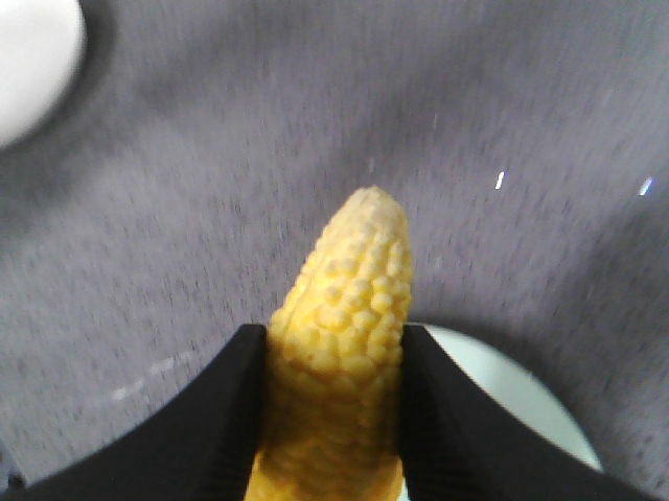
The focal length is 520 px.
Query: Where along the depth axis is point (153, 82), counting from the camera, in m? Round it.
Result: ~0.43 m.
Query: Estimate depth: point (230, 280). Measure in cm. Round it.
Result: ~36 cm.
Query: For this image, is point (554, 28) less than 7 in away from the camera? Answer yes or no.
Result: No.
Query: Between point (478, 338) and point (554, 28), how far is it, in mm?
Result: ~218 mm.
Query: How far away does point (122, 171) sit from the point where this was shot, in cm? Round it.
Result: ~41 cm.
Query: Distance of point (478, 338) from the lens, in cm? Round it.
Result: ~31 cm.
